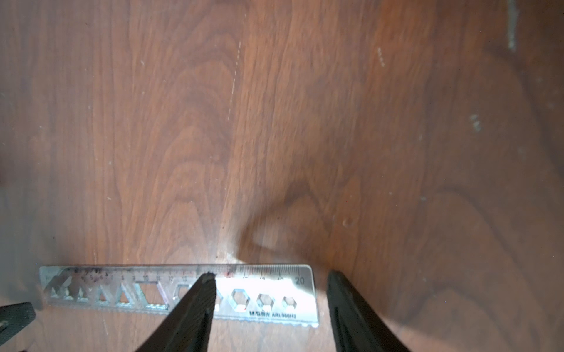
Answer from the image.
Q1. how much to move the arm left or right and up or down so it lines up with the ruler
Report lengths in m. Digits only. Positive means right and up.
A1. [-0.003, -0.012]

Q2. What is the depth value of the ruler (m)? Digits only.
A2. 0.105

